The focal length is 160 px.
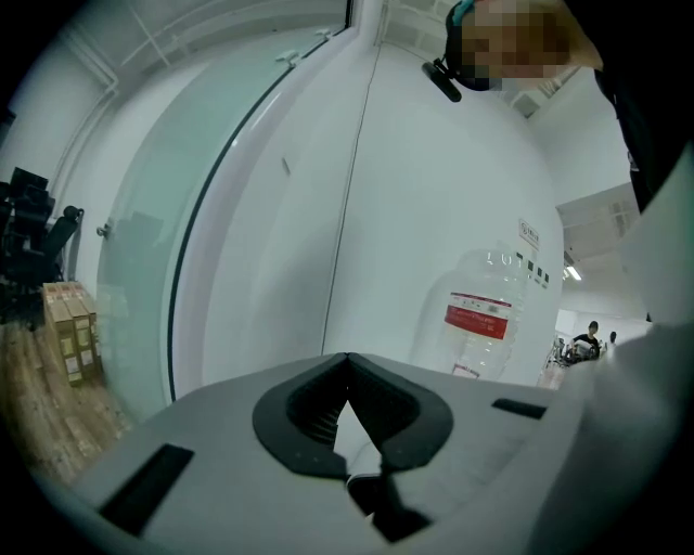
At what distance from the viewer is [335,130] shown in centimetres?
53.8

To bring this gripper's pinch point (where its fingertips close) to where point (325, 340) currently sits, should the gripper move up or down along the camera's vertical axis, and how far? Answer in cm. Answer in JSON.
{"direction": "down", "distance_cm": 15.6}

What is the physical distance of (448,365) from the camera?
1.578ft

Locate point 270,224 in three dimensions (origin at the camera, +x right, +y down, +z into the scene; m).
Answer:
(-0.254, -0.168, 0.498)

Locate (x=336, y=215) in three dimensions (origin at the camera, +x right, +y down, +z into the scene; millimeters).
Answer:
(-36, -202, 522)

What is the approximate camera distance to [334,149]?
533mm

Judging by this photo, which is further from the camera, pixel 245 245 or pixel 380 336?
pixel 380 336

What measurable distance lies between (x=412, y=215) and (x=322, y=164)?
0.375 metres

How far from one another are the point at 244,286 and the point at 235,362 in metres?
0.267

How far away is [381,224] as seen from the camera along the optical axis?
52.8cm

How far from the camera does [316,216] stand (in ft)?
1.695

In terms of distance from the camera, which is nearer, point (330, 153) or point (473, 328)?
point (473, 328)

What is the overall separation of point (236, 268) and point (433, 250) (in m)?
0.633

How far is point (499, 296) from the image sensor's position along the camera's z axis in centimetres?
36.2

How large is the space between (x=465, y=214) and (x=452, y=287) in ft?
1.015

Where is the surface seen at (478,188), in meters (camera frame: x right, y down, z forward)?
(0.588, -0.395, 0.564)

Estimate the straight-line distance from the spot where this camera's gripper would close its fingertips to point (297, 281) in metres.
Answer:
0.430

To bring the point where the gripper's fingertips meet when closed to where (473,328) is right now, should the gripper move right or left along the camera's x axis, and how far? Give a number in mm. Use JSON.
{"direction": "right", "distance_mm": 354}

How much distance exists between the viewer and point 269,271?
500mm

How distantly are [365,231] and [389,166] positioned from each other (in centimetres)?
28.8

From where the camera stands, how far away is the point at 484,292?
1.359 ft

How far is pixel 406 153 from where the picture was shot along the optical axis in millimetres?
550

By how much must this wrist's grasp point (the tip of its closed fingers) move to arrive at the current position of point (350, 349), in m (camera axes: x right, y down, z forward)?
(0.003, 0.187, 0.394)

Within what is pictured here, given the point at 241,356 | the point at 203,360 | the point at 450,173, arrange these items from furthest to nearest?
the point at 450,173
the point at 241,356
the point at 203,360

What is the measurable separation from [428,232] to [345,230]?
297mm

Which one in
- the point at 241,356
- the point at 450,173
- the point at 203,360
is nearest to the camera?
the point at 203,360
